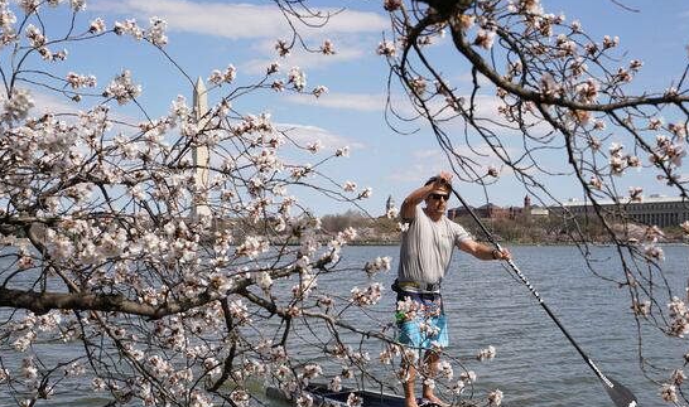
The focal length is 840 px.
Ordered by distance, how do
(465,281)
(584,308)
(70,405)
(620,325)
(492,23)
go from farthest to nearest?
(465,281) → (584,308) → (620,325) → (70,405) → (492,23)

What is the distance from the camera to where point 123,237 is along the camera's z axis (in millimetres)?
4120

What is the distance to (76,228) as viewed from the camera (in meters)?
4.32

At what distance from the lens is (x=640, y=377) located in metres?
12.6

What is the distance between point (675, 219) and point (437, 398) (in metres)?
5.30

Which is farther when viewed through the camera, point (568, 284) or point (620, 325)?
point (568, 284)

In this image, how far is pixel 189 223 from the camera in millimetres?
5466

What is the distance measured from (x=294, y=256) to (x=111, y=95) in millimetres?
2101

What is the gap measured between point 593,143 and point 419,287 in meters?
5.15

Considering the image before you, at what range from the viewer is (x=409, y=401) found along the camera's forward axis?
9285 millimetres

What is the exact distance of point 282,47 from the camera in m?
5.94

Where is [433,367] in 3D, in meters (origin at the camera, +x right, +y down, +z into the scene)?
(0.76, 1.41, 7.19)

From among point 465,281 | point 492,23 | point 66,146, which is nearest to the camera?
point 492,23

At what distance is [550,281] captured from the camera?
39495 mm

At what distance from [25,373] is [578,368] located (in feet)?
29.4

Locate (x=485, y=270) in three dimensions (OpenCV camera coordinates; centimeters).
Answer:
(798, 379, 4744)

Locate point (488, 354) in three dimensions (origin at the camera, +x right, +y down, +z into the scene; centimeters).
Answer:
(130, 136, 751)

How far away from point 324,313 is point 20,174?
5.92 feet

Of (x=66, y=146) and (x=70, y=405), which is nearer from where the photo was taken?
(x=66, y=146)

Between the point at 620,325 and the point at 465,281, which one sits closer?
the point at 620,325

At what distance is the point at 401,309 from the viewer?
19.4 ft

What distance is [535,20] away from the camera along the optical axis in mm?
4017

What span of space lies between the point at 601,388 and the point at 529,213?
5.72 meters
